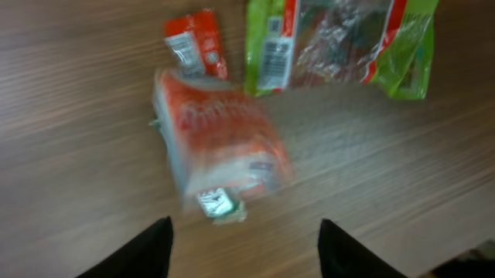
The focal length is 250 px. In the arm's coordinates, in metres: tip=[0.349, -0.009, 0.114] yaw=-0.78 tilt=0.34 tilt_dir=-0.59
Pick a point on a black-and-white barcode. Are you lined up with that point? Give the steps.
Black-and-white barcode: pixel (181, 42)
Going straight down, the gripper lands at: (196, 130)
Offset right in the image ≈ -0.007 m
Offset up in the image ≈ 0.067 m
Image right, in the arm's axes = (cos(yaw), sin(yaw)) = (cos(-0.78), sin(-0.78)) = (0.711, -0.703)
Image up, in the arm's axes = (-sin(yaw), cos(yaw)) = (0.703, 0.711)
Move = offset right × image right + offset up × image up = -0.007 × (0.711, -0.703) + 0.067 × (0.703, 0.711) = (0.042, 0.053) m
New position = tip + move = (0.349, -0.009) + (0.042, 0.053) = (0.391, 0.044) m
Length of the move = √(0.042² + 0.053²) = 0.068 m
Lined up (within 0.02 m)? 0.068 ≥ 0.02, so no
